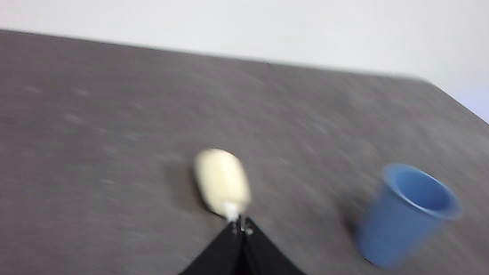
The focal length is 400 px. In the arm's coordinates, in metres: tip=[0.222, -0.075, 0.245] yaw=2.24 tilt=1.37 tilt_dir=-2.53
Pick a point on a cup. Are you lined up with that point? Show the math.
Cup: at (408, 214)
Spot straight below the gripper: below the picture
Offset right in the picture: about 0.220 m
Offset up in the picture: about 0.223 m
Picture right, in the arm's axes = (cos(yaw), sin(yaw)) = (cos(2.24), sin(2.24)) = (-0.620, 0.784)
Picture up, in the arm's axes = (-sin(yaw), cos(yaw)) = (-0.784, -0.620)
Move = offset right * picture right + offset up * picture up = 0.220 * (-0.620, 0.784) + 0.223 * (-0.784, -0.620) = (-0.311, 0.034) m
Goal = tip + move = (0.222, -0.075) + (-0.311, 0.034) = (-0.089, -0.041) m
Distance to move = sqrt((-0.311)^2 + 0.034^2) = 0.313 m
Lined up (within 0.02 m)? 0.313 >= 0.02, so no
